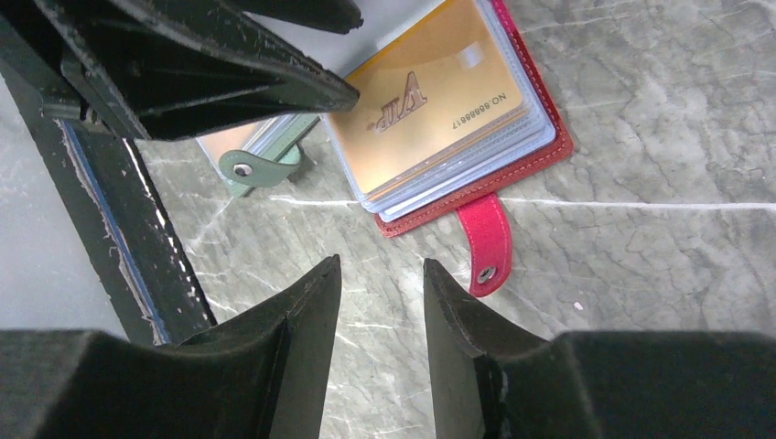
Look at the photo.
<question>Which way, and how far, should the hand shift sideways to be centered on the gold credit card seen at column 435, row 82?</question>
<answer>2.3 cm right</answer>
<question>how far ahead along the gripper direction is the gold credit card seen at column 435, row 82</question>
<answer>7.2 cm</answer>
